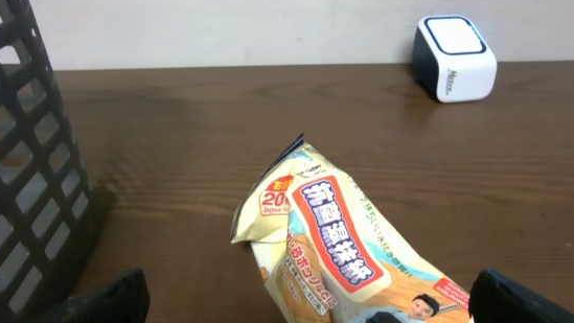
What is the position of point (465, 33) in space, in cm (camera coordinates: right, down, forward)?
(25.2, -18.0, 46.5)

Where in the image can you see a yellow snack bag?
[330, 255]

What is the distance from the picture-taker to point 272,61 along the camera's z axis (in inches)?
22.91

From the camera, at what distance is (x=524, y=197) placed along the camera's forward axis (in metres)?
0.316

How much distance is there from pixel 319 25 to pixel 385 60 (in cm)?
13.0

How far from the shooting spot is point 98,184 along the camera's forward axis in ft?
1.147

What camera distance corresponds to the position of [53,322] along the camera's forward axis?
6.5 cm

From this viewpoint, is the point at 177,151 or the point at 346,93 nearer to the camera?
the point at 177,151

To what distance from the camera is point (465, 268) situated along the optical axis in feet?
0.844

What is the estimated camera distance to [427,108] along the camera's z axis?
17.95 inches

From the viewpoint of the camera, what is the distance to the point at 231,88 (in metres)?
0.513

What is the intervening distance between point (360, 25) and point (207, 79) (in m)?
0.259

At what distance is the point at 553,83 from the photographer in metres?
0.515

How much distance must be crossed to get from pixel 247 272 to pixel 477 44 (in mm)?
426

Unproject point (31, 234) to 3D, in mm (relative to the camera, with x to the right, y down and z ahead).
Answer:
(-154, 44, 212)

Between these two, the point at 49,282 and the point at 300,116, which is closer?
the point at 49,282

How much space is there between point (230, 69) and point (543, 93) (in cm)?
48.8

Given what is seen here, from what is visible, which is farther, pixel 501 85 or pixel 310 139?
pixel 501 85
